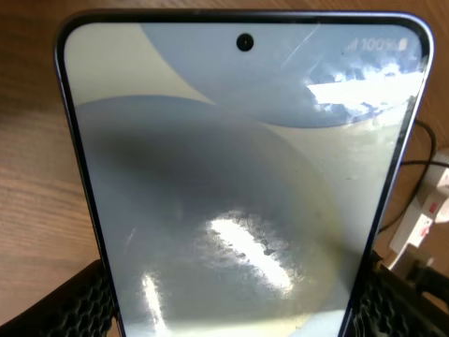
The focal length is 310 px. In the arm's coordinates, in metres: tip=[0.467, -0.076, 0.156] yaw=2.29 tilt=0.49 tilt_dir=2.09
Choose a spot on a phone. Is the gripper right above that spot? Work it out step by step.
Phone: at (242, 109)
Where the gripper would land: (218, 276)
Error right in the picture ≈ 0.005 m
Error up in the picture ≈ 0.056 m
Picture right, in the arm's axes = (cos(yaw), sin(yaw)) = (cos(2.29), sin(2.29)) = (-0.659, 0.752)
Picture up, in the arm's axes = (-sin(yaw), cos(yaw)) = (-0.752, -0.659)
Move = error right * picture right + error up * picture up = 0.005 * (-0.659, 0.752) + 0.056 * (-0.752, -0.659) = (-0.045, -0.033) m
Target = tip + move = (0.467, -0.076) + (-0.045, -0.033) = (0.422, -0.109) m
Distance to move = sqrt((-0.045)^2 + (-0.033)^2) = 0.056 m
Lined up (within 0.02 m)? 0.056 >= 0.02, so no
